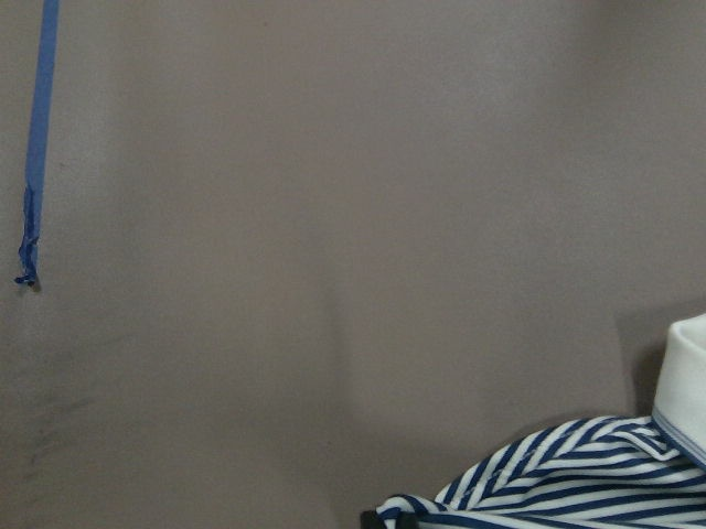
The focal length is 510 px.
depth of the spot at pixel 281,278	240 millimeters
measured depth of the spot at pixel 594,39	275 millimeters
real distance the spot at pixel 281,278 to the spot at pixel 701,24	263 millimeters
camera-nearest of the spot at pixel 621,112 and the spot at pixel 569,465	the spot at pixel 569,465
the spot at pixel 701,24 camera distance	276 millimeters
